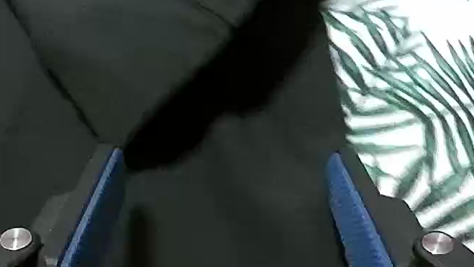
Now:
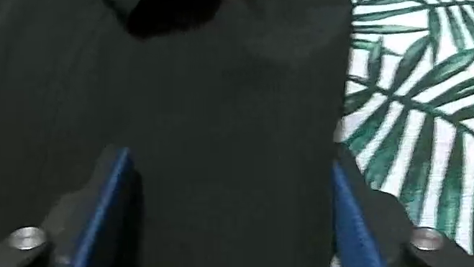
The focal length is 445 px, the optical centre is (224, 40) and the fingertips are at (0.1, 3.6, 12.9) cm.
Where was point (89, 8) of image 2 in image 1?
[73, 133]
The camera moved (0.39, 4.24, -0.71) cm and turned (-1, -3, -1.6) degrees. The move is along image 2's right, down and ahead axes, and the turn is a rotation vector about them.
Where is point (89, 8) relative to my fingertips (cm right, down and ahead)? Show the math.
Same point in image 1: (73, 133)
Lens distortion: large, but it mostly cancels out here
Without the rotation = (73, 133) rotated by (1, 3, 1.6) degrees = (97, 120)
Disparity in y = 120 - 8 = 112 px
Pixels from centre = 120 - 40 = 80 px
Depth = (focal length * move down - pixels from centre * move ahead) / disparity = (445 * 4.24 - 80 * (-0.71)) / 112 = (1886.8 - (-56.8)) / 112 = 1943.6 / 112 = 17.4 cm
Right of the camera: about -5.5 cm
Down from the camera: about -1.3 cm
Offset = (right, down, depth) - fingertips = (-5.5, -1.3, 17.4) - (0.1, 3.6, 12.9) = (-5.6, -4.9, 4.5) cm
Between the fingers? no
